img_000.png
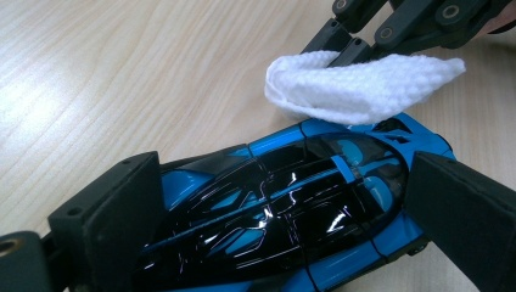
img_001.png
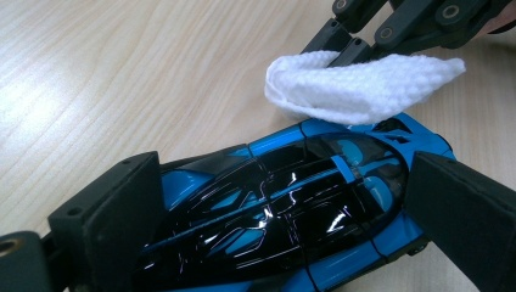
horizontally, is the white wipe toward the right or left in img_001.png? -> right
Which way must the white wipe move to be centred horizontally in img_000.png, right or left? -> left
